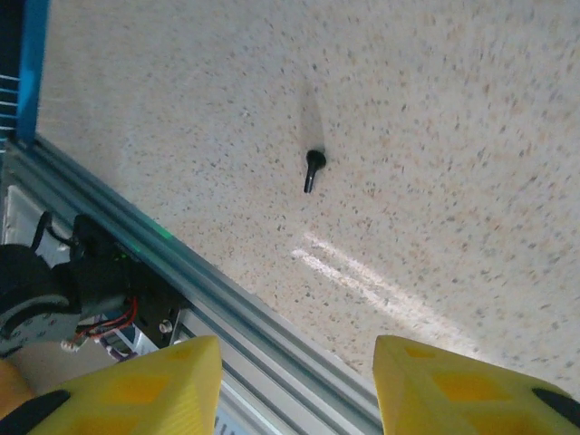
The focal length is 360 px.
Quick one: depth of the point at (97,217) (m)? 0.431 meters.
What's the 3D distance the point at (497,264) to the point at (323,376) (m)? 0.161 meters.
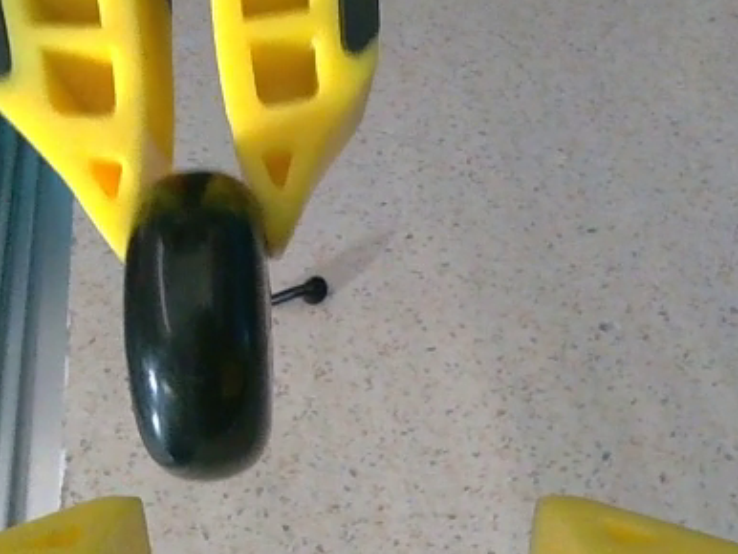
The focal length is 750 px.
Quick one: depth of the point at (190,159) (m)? 0.459 meters.
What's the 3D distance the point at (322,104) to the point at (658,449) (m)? 0.307 meters.
